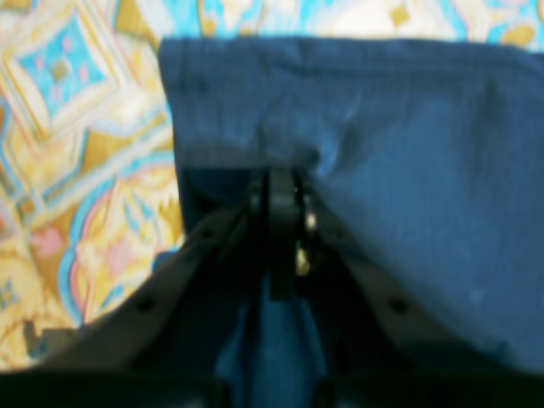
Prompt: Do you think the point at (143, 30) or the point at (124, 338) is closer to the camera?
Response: the point at (124, 338)

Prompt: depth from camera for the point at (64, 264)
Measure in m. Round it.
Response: 0.12m

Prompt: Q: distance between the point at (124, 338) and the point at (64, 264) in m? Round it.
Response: 0.08m

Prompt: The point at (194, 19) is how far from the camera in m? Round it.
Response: 0.12m

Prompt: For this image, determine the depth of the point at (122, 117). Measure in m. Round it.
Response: 0.12m

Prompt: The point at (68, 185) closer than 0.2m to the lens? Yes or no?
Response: yes

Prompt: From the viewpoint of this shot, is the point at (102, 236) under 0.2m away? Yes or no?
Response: yes

